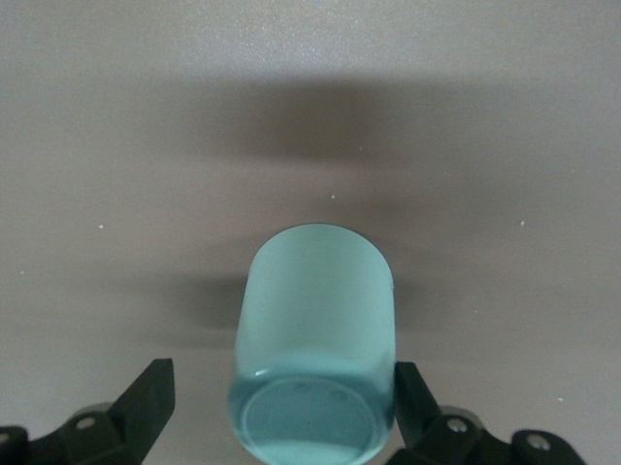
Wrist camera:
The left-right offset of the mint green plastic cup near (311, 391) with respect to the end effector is 10 millimeters to the right.
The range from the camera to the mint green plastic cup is 119 millimeters.
